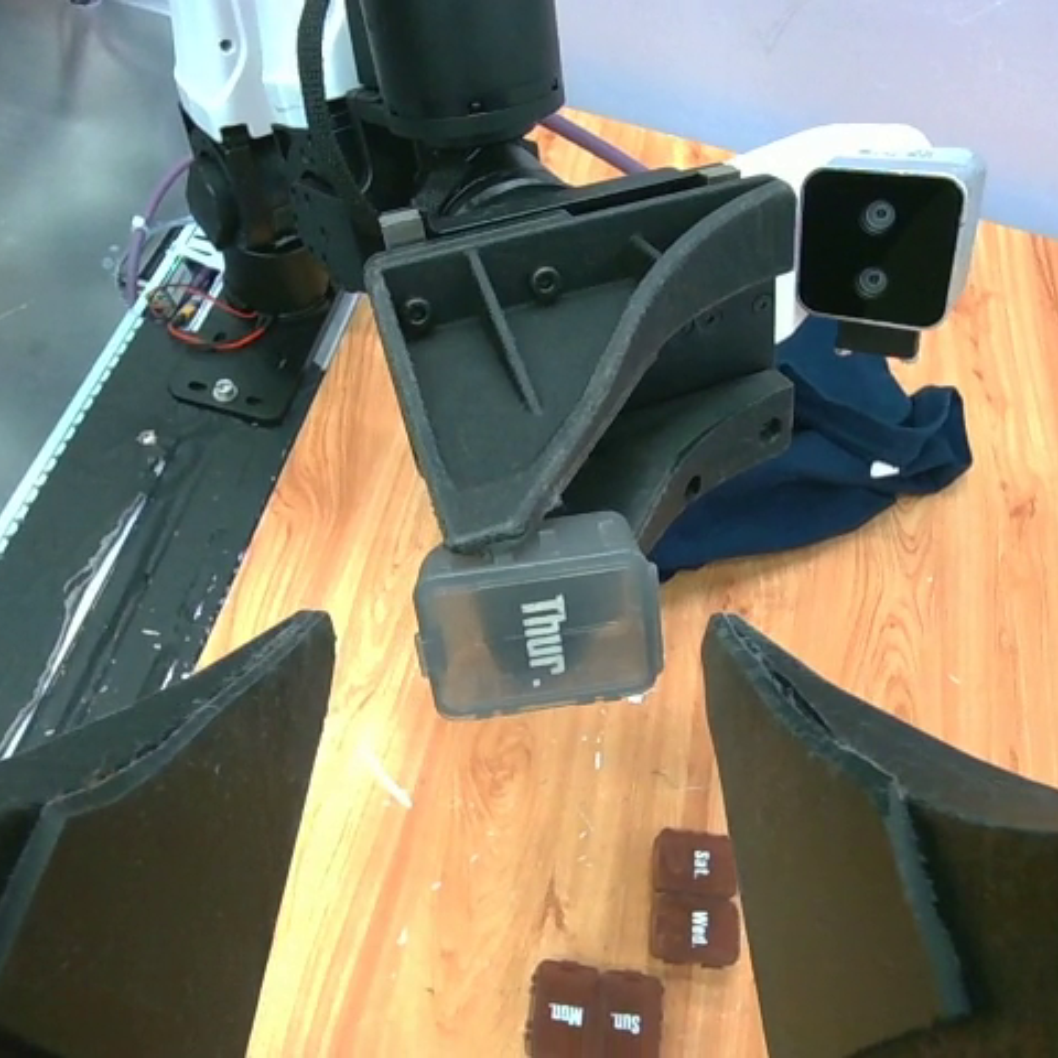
**Question:** Jaw opening for the grey box at <547, 622>?
**Answer:** roughly 0.039 m

**Question:** How far off is the grey box at <547, 622> from whoever took this picture?
**Answer:** roughly 0.141 m

